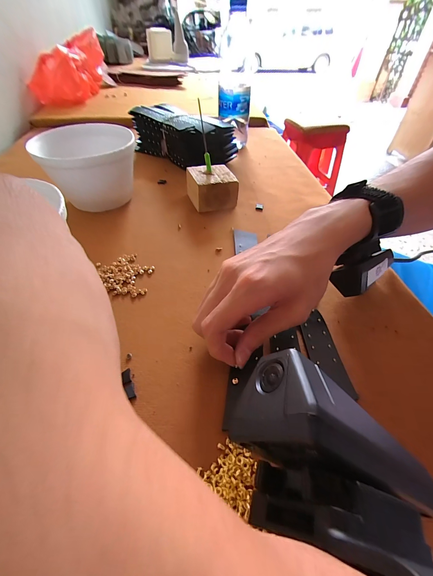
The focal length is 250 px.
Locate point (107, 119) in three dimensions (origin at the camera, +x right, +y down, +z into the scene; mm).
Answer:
(-287, -448, 656)

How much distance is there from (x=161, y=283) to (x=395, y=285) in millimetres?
254

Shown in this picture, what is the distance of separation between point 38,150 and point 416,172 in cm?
44.1

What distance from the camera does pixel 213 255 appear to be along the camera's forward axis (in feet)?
0.986

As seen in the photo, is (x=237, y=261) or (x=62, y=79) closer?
(x=237, y=261)

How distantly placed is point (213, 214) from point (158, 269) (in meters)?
0.138

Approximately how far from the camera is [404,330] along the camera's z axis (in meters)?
0.232

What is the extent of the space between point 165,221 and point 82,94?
662mm

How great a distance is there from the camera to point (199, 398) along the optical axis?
0.185m

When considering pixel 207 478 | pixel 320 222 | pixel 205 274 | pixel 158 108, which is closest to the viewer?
pixel 207 478

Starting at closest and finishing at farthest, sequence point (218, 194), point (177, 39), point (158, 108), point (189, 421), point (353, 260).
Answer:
point (189, 421) < point (353, 260) < point (218, 194) < point (158, 108) < point (177, 39)

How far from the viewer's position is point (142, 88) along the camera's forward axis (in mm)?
920

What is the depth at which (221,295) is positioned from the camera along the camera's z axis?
180 mm

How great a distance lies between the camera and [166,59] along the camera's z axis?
1353 millimetres

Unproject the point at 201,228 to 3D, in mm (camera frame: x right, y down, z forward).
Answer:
(-20, -81, 337)

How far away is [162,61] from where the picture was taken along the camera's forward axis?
1364 millimetres

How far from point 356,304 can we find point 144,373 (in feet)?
0.699

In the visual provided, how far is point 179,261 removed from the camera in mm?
291

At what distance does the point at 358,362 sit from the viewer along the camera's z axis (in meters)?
0.209

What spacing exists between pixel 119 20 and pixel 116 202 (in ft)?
8.095

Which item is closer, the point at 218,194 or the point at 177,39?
the point at 218,194

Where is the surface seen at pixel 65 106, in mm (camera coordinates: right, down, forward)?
(-427, -513, 700)
